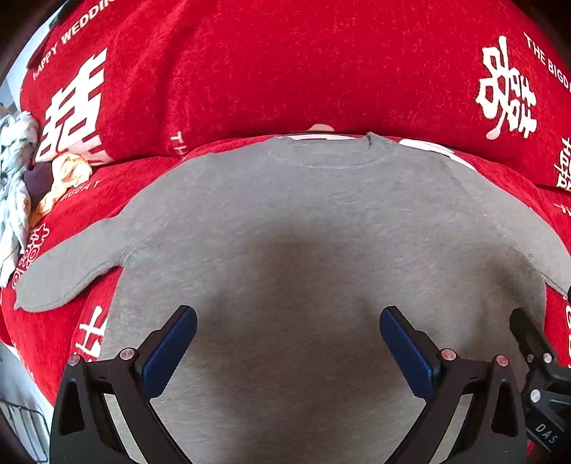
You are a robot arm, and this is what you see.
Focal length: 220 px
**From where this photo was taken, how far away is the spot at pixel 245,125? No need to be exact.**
~12 in

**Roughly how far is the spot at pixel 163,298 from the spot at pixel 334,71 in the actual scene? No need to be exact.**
~12 in

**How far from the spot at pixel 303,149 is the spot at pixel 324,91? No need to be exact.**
~3 in

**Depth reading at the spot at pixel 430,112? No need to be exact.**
~9 in

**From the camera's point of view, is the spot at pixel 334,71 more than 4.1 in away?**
yes

